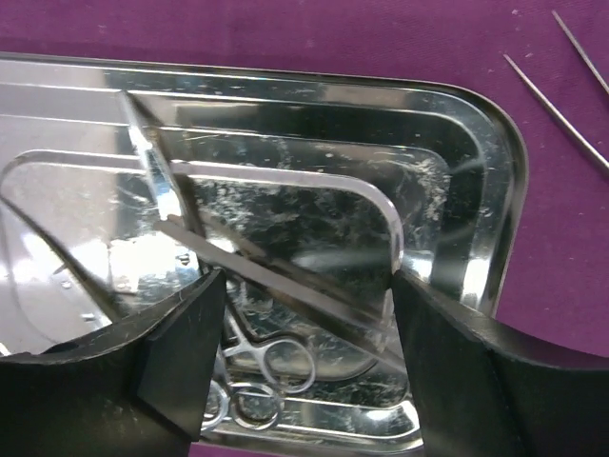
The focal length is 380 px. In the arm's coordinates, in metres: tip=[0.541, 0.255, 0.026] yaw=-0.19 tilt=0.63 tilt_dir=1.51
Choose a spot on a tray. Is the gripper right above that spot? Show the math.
Tray: pixel (360, 178)
Going straight down, the gripper lands at: (309, 276)
Offset right in the picture ≈ 0.019 m
Offset up in the picture ≈ 0.040 m
Picture right, in the arm's axes = (cos(yaw), sin(yaw)) = (cos(-0.19), sin(-0.19)) = (0.982, -0.189)
Picture up, in the arm's axes = (-sin(yaw), cos(yaw)) = (0.189, 0.982)
Move = offset right * picture right + offset up * picture up = 0.019 * (0.982, -0.189) + 0.040 * (0.189, 0.982) = (0.026, 0.036) m
New position = tip + move = (0.541, 0.255) + (0.026, 0.036) = (0.567, 0.291) m
Distance to move = sqrt(0.026^2 + 0.036^2) = 0.044 m
Lined up (within 0.02 m)? 0.044 >= 0.02, so no
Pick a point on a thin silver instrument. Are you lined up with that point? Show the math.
Thin silver instrument: pixel (580, 138)
Going straight down, the gripper lands at: (309, 276)
Offset right in the picture ≈ 0.094 m
Offset up in the picture ≈ 0.055 m
Picture right, in the arm's axes = (cos(yaw), sin(yaw)) = (cos(-0.19), sin(-0.19)) = (0.982, -0.189)
Picture up, in the arm's axes = (-sin(yaw), cos(yaw)) = (0.189, 0.982)
Move = offset right * picture right + offset up * picture up = 0.094 * (0.982, -0.189) + 0.055 * (0.189, 0.982) = (0.103, 0.036) m
New position = tip + move = (0.541, 0.255) + (0.103, 0.036) = (0.644, 0.291) m
Distance to move = sqrt(0.103^2 + 0.036^2) = 0.109 m
Lined up (within 0.02 m)? 0.109 >= 0.02, so no
